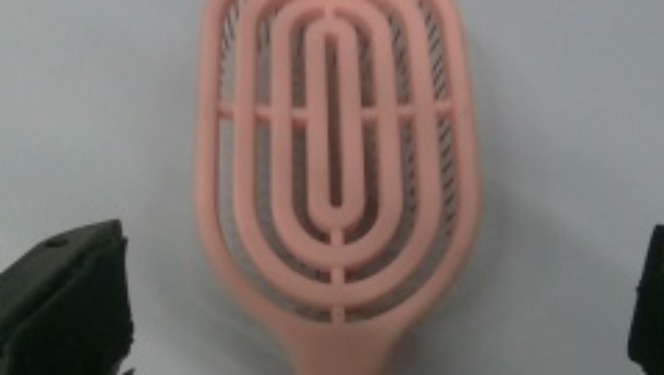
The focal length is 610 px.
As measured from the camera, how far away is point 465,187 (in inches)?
5.98

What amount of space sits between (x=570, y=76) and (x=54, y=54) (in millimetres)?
171

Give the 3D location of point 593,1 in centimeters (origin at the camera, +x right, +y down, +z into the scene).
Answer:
(9.1, -6.5, 21.5)

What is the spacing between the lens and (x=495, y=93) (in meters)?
0.201

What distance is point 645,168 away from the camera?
195 mm

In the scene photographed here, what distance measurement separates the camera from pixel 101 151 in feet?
0.618

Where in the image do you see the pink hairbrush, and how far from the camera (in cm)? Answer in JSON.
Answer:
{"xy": [343, 209], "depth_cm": 15.3}

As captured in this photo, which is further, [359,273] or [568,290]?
[568,290]

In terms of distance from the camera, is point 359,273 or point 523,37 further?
point 523,37

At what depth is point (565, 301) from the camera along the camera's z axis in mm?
180

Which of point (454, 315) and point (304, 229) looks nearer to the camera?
point (304, 229)

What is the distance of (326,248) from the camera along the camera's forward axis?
0.496 feet

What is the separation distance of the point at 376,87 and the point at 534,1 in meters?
0.086

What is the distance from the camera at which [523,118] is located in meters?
0.199

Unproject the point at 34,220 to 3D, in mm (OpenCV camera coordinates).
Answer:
(-90, 10, 180)

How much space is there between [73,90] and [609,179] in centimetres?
17.4

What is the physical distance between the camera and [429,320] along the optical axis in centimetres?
17.6

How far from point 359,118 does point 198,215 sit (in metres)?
0.049
